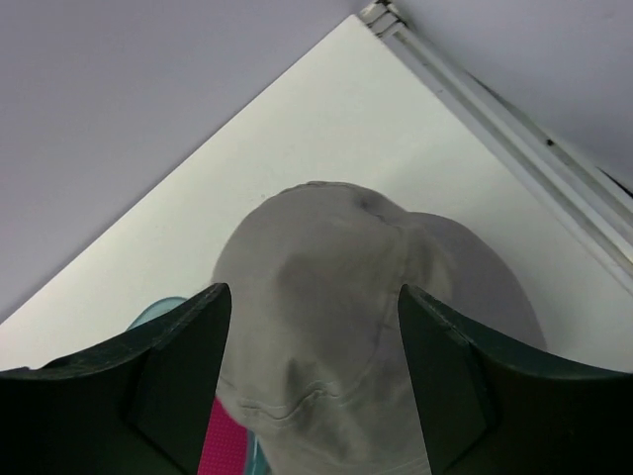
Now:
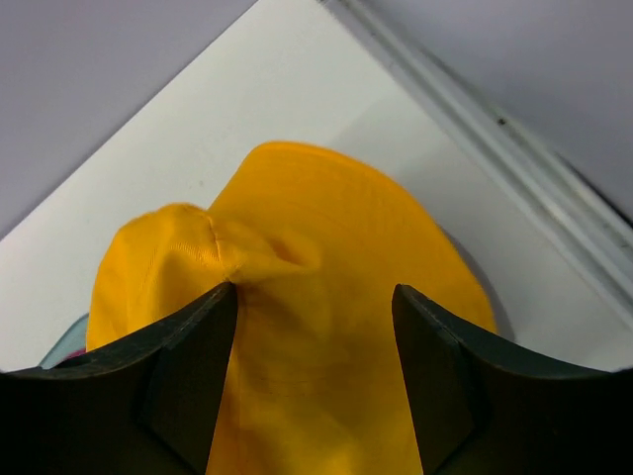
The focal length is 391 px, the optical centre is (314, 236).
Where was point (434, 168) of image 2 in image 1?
[478, 184]
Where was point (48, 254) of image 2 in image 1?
[129, 256]
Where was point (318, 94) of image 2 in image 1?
[372, 118]
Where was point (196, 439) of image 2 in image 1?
on the gripper
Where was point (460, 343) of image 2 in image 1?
on the gripper
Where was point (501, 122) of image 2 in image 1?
[549, 143]
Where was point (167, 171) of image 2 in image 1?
[234, 186]
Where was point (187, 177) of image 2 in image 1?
[251, 191]
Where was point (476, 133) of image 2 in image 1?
[521, 152]
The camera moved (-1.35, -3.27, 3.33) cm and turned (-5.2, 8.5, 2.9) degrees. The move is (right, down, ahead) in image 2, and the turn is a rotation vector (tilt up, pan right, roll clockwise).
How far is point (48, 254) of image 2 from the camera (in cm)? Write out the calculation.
Match in image 1: (129, 256)
Lens distortion: small
Corrected for the turn = (129, 256) rotated by (5.2, -8.5, -2.9) degrees = (53, 232)
Shift in y = 232 - 254 = -22 px
Pixels from centre = 232 - 236 = -4 px
Depth = (focal length * move down - pixels from centre * move ahead) / shift = (391 * (-3.27) - (-4) * 3.33) / (-22) = (-1278.57 - (-13.32)) / (-22) = -1265.25 / (-22) = 57.5 cm
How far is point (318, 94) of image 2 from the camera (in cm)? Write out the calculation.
Match in image 1: (372, 118)
Lens distortion: small
Corrected for the turn = (372, 118) rotated by (5.2, -8.5, -2.9) degrees = (307, 78)
Shift in y = 78 - 94 = -16 px
Pixels from centre = 78 - 236 = -158 px
Depth = (focal length * move down - pixels from centre * move ahead) / shift = (391 * (-3.27) - (-158) * 3.33) / (-16) = (-1278.57 - (-526.14)) / (-16) = -752.43 / (-16) = 47.0 cm
